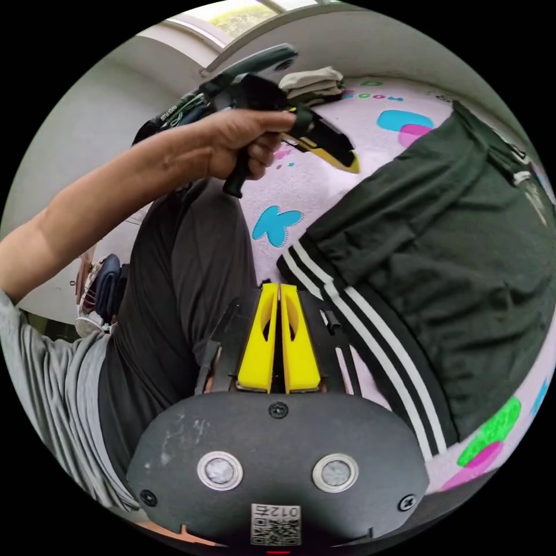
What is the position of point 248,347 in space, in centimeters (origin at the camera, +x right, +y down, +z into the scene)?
(-1.3, 3.0, 7.1)

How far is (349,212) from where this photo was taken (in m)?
0.192

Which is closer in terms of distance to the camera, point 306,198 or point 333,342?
point 333,342

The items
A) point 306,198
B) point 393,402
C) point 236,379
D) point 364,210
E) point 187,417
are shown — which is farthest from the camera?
point 306,198

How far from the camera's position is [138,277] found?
18.3cm

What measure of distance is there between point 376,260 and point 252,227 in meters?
0.230

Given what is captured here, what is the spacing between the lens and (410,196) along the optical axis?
0.153m

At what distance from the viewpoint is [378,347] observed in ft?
0.515

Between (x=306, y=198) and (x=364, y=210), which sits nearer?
(x=364, y=210)

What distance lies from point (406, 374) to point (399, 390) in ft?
0.065

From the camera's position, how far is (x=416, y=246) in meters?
0.147

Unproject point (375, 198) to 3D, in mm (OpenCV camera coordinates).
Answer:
(132, -112, 176)

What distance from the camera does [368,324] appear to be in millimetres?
169

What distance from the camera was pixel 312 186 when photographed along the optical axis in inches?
10.25

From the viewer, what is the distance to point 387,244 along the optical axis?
16.2 cm

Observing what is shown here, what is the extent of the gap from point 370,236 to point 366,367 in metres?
0.156

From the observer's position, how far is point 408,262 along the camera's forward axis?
5.90 inches

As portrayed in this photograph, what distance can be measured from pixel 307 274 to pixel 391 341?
134 mm

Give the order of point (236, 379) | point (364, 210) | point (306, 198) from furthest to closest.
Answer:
point (306, 198)
point (364, 210)
point (236, 379)

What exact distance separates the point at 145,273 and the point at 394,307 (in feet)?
1.046

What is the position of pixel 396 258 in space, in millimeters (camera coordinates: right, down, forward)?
(139, -29, 157)
